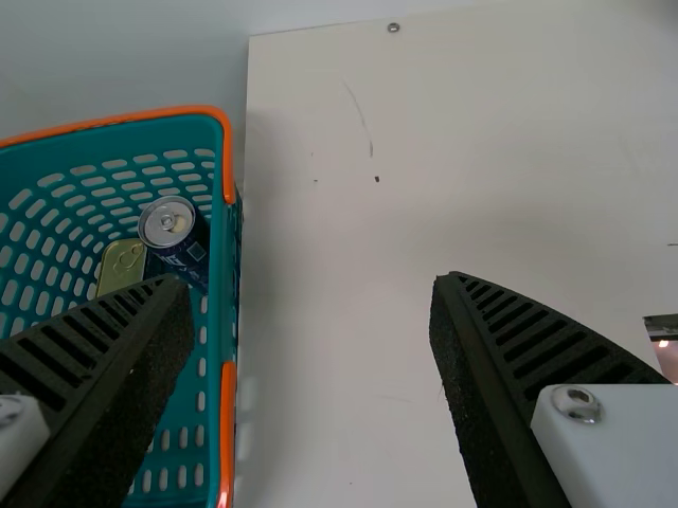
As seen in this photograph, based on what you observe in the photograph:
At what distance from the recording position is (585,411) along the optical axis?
2.54 inches

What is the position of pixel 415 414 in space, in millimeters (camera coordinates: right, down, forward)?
(56, 121, 300)

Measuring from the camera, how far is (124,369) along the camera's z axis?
0.08 meters

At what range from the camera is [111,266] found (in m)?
0.49

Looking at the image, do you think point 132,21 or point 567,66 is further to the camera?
point 132,21

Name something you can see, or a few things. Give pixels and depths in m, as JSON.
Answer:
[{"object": "flat tin", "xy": [122, 265], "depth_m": 0.486}, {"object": "basket", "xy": [227, 160], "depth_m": 0.330}, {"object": "can", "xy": [168, 220], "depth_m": 0.376}]

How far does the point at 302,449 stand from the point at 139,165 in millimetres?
334

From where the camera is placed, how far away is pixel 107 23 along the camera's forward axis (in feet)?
1.52

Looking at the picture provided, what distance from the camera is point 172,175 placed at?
0.46 meters

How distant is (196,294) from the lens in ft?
1.69

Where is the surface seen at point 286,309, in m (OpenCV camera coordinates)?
(-0.043, 0.051, 0.343)

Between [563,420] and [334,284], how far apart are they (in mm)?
288

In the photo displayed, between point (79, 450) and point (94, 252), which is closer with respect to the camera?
point (79, 450)

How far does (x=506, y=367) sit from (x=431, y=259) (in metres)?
0.27

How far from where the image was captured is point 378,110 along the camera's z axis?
423 millimetres

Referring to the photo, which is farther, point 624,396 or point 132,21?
point 132,21

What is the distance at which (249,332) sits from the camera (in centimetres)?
33.8

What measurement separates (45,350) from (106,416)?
0.073ft
